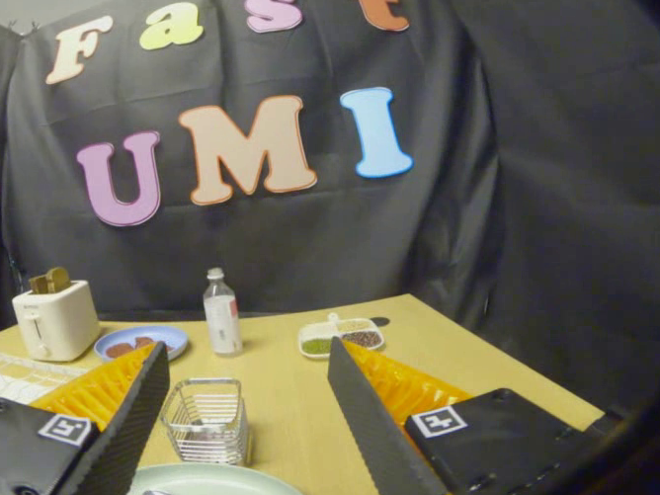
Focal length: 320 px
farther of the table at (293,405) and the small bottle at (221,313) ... The small bottle
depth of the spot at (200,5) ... 73.9 centimeters
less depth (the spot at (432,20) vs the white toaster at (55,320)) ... The white toaster at (55,320)
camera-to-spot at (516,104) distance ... 81.1 centimeters
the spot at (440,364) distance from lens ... 48.9 centimeters
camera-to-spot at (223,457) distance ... 25.8 centimeters
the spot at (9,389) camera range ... 29.2 centimeters
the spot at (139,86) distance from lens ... 75.5 centimeters
